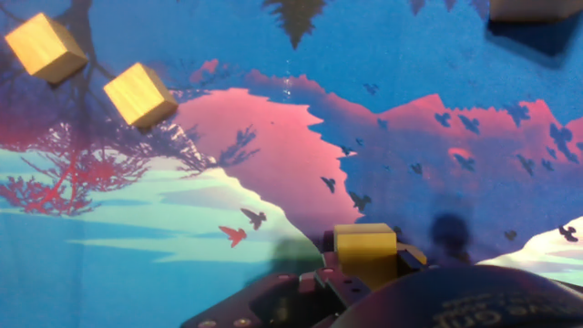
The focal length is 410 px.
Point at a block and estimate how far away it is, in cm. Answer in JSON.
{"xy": [49, 54], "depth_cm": 27.1}
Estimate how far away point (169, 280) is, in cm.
30.5
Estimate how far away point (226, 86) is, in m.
0.301
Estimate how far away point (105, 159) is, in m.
0.302
